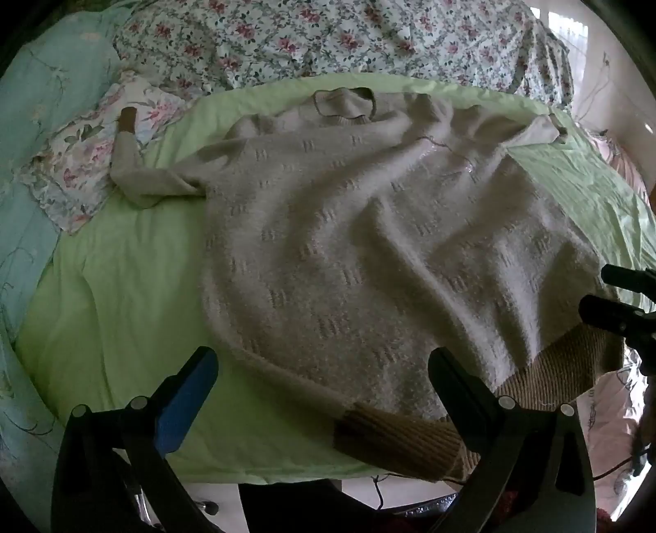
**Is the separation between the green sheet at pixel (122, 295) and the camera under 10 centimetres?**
no

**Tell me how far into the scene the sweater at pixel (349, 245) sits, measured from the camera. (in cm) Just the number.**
22.9

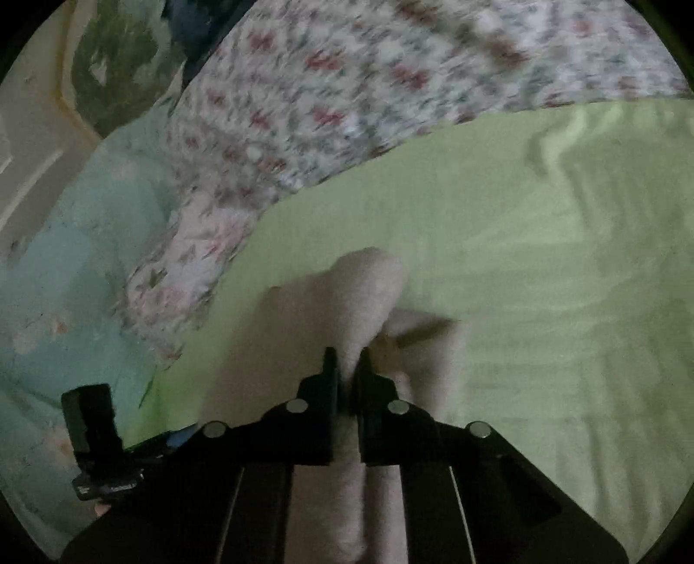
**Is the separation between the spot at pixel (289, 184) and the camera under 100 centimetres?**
yes

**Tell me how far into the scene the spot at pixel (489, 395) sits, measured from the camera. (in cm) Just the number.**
14.5

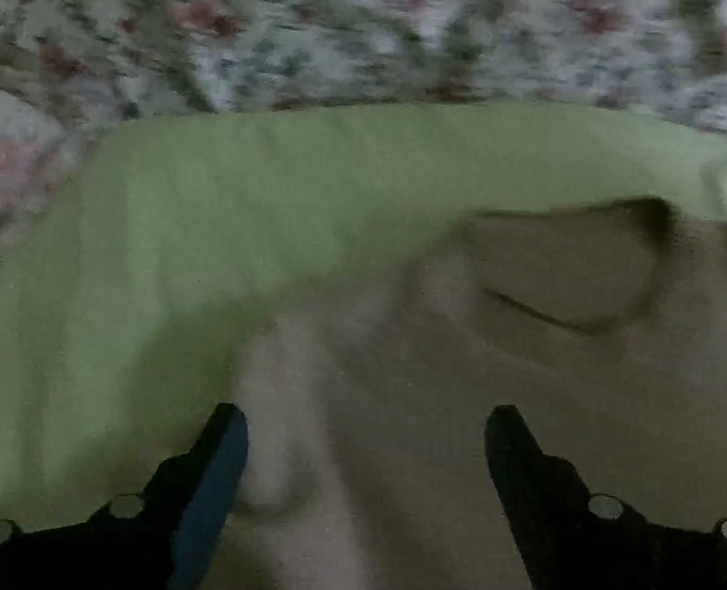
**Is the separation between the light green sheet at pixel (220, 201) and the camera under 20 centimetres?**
no

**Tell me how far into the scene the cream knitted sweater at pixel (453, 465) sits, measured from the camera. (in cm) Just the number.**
20.1

